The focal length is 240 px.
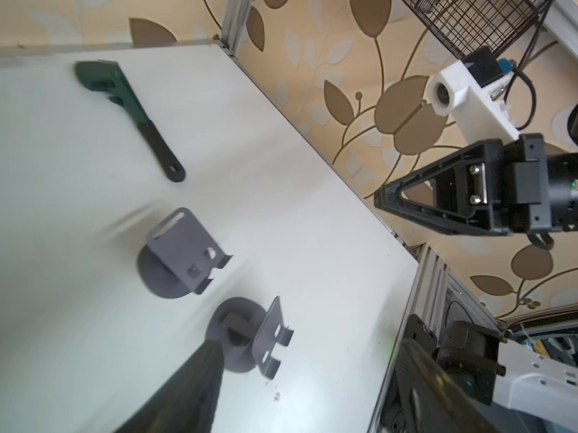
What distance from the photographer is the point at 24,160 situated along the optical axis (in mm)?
321

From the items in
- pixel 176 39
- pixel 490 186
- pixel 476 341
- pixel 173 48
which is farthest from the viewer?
pixel 176 39

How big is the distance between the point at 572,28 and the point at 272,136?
49.7cm

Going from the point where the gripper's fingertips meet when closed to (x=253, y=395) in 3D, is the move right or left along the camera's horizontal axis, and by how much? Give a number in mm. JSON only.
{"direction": "left", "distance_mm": 50}

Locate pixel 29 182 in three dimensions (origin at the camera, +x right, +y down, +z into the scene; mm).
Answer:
(-301, -38, 312)

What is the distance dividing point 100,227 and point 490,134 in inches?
17.05

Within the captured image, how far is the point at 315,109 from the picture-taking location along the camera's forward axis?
0.631m

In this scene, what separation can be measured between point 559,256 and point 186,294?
701mm

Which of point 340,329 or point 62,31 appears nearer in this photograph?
point 340,329

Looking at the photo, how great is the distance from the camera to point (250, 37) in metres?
0.646

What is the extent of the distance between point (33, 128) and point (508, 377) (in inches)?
25.77

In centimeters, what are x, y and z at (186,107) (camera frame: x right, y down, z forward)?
(-18.8, -18.9, 46.9)

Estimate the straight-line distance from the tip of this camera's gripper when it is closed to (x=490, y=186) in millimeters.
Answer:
186

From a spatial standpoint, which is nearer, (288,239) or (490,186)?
(490,186)

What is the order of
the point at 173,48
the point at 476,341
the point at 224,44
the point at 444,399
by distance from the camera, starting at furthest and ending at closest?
1. the point at 224,44
2. the point at 173,48
3. the point at 476,341
4. the point at 444,399

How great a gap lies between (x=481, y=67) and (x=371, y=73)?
0.350m

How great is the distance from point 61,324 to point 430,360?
336 millimetres

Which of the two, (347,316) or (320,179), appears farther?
(320,179)

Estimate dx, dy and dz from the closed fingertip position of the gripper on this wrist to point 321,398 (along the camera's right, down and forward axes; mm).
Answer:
(36, 181, 231)

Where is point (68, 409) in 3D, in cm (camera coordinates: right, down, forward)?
(-19.9, 16.4, 23.9)

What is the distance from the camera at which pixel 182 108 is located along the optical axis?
18.27 inches

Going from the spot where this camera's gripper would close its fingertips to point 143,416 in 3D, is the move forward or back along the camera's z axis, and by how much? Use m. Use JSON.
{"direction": "back", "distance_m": 0.031}

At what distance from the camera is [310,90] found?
0.614 metres

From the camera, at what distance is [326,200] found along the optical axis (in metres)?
0.518

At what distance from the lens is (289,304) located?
0.372m

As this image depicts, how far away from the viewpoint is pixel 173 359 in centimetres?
28.5

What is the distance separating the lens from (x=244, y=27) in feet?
2.102
